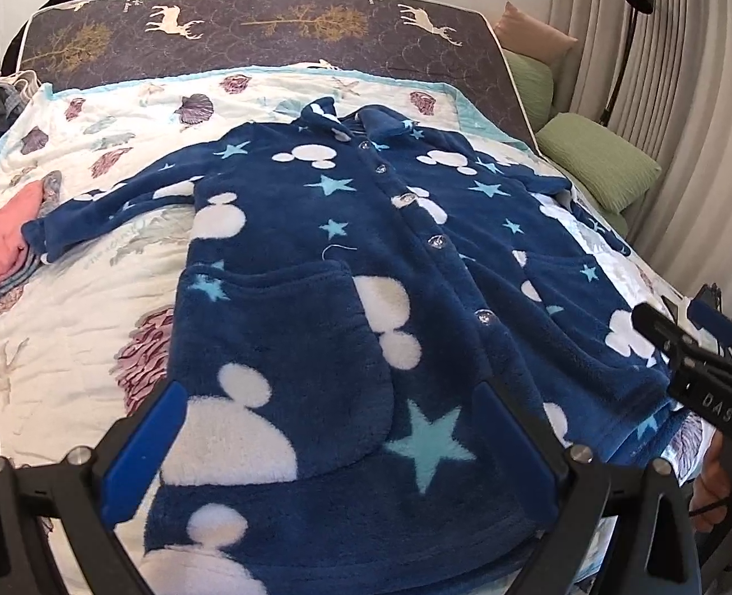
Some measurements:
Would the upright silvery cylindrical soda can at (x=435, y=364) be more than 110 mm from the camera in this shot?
No upright silvery cylindrical soda can visible
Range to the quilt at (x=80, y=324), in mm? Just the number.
220
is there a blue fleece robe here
Yes
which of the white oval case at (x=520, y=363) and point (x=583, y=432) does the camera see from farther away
Not found
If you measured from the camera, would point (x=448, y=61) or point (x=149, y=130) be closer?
point (x=149, y=130)
